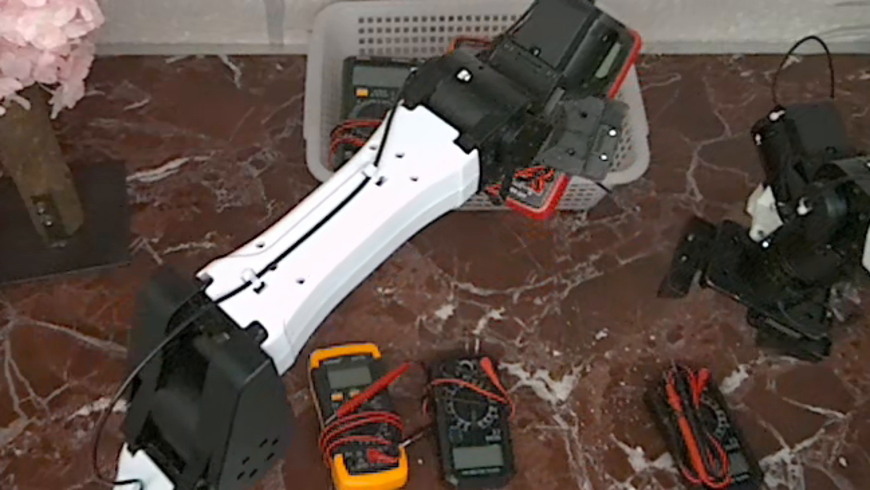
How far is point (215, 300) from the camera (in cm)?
54.6
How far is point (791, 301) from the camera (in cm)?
75.6
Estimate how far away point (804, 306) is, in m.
0.762
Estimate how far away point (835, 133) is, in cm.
71.4
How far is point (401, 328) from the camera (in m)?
0.994
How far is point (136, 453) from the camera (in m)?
0.595
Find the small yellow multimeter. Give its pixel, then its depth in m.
(363, 439), 0.872 m
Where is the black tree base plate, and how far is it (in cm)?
(15, 239), 104.8 cm
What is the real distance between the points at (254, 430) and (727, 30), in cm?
92.5
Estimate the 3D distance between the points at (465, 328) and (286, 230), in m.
0.460
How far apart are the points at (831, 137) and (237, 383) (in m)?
0.461
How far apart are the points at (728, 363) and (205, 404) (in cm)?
61.3
